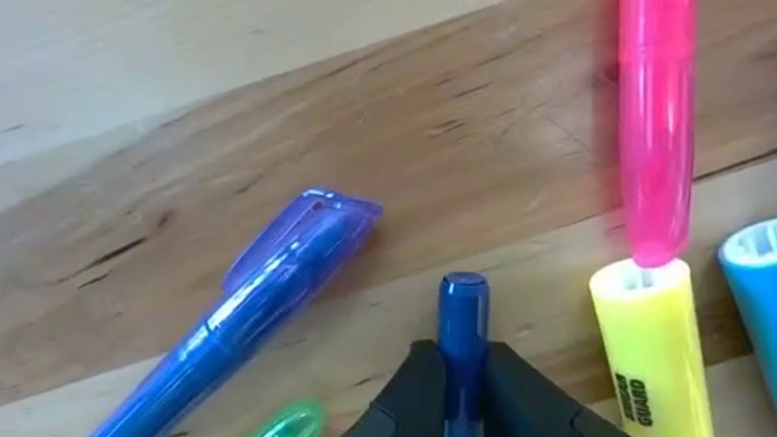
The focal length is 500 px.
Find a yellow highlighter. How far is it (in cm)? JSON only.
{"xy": [643, 295], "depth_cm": 9.4}
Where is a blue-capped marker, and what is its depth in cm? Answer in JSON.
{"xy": [465, 292], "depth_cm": 9.6}
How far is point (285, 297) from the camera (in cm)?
9.3
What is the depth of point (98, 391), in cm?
10.5
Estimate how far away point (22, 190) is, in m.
0.091
